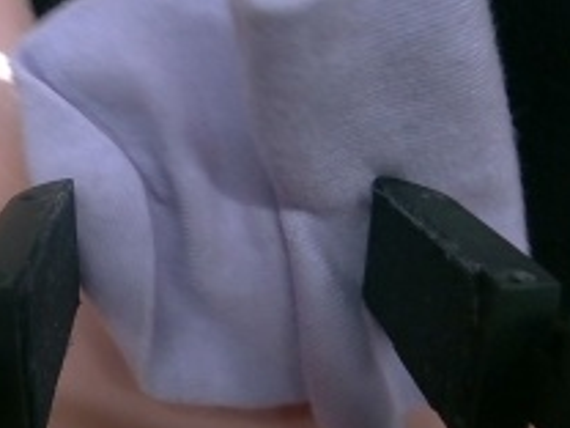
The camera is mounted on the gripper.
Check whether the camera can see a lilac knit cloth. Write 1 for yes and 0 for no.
1
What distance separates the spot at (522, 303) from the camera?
6.8 cm
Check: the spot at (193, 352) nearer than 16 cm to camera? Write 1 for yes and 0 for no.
1
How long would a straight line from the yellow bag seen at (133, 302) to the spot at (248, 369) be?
Not in the image
